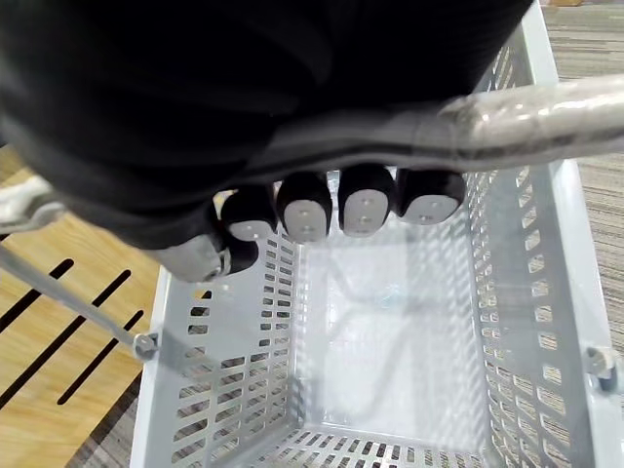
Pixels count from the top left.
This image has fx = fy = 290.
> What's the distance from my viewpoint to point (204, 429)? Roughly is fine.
9 in
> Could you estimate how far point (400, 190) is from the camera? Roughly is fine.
4 in
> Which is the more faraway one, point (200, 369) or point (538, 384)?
point (200, 369)
